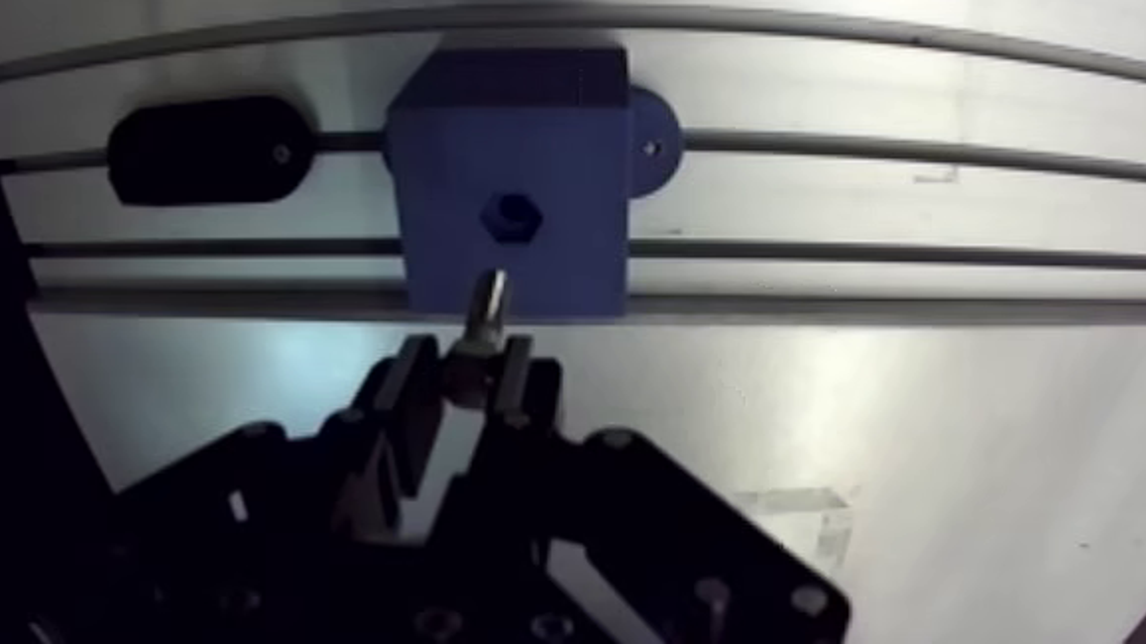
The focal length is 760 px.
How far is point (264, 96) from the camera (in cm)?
28.5
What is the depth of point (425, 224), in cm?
23.9
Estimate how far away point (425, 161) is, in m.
0.228
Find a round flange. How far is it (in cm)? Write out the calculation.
Position in the image: (653, 137)
Edge pixels: (656, 93), (658, 188)
Span in pixels = sqrt((658 - 656)^2 + (188 - 93)^2) = 95 px
Actual span ≈ 3.8 cm
Depth = focal length * actual span / span in pixels = 760 * 3.8 / 95 = 30.4 cm
